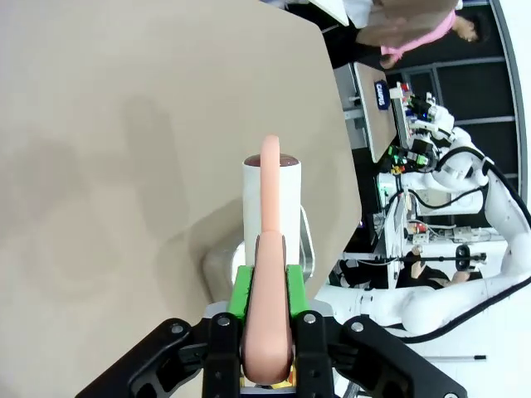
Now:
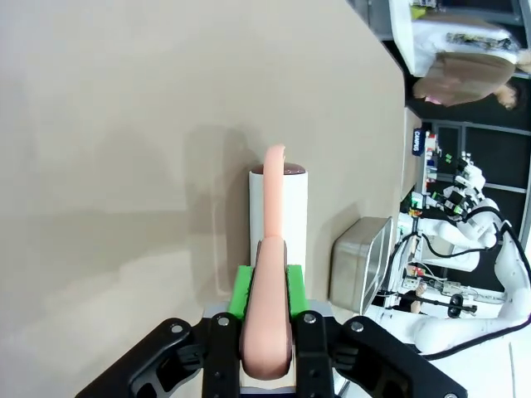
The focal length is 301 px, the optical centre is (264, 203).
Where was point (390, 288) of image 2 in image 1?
[389, 255]
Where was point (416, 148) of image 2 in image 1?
[381, 102]
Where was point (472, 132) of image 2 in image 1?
[443, 71]
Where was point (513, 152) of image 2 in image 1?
[491, 82]
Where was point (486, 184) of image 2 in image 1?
[469, 121]
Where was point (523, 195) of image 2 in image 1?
[513, 123]
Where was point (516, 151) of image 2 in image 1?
[494, 79]
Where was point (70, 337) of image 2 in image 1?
out of view
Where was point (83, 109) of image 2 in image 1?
out of view
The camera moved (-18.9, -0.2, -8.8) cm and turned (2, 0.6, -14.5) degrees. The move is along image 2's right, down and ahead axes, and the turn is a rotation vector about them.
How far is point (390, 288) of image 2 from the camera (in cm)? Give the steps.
Match in image 1: (389, 255)
Lens distortion: too large to triangulate
Depth by eye ≈ 193.0 cm
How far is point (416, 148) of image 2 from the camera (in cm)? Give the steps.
Match in image 1: (381, 102)
Lens distortion: too large to triangulate
Depth by eye ≈ 196.9 cm
